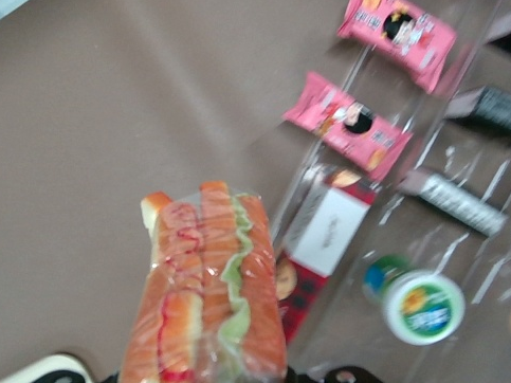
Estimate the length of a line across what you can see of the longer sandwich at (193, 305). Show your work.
Actual size ≈ 4.0 cm
Edges: (137, 313), (275, 296)
Apparent size = √((275 - 137)² + (313 - 296)²) = 139 px
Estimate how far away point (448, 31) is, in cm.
39.3
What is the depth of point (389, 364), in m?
0.484
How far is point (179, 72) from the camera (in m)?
0.475
